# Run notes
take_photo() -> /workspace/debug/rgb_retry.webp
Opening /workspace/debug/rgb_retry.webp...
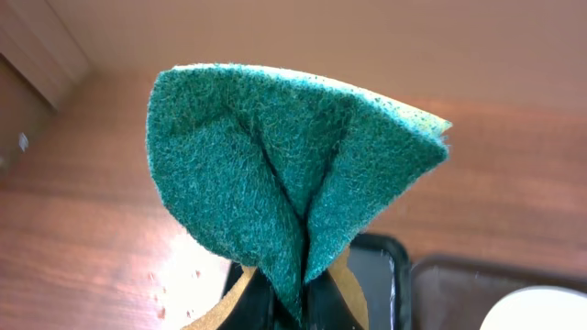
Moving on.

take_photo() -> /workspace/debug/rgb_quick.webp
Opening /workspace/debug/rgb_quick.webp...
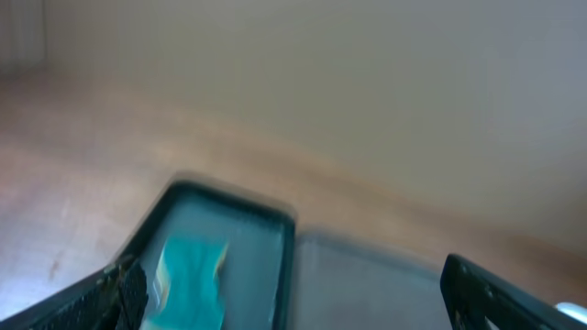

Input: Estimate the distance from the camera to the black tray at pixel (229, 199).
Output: Roughly 44.7 cm.
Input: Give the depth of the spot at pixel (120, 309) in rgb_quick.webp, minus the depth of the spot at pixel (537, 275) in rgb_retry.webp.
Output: -24.8 cm.
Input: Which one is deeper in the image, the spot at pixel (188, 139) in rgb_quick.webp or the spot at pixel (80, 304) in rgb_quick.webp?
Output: The spot at pixel (188, 139) in rgb_quick.webp.
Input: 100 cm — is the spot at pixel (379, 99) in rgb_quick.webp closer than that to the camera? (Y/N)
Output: Y.
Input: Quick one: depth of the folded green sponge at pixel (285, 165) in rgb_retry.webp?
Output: Roughly 7.5 cm.
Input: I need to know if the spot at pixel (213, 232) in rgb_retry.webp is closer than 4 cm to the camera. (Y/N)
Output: N.
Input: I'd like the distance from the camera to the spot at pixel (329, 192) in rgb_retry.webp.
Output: Roughly 7.3 cm.
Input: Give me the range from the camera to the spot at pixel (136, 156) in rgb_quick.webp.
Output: Roughly 49.3 cm.
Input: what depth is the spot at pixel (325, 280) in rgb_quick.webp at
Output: Roughly 41.6 cm.
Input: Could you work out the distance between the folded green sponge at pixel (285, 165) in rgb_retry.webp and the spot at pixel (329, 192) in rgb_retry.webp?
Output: Roughly 1.3 cm.
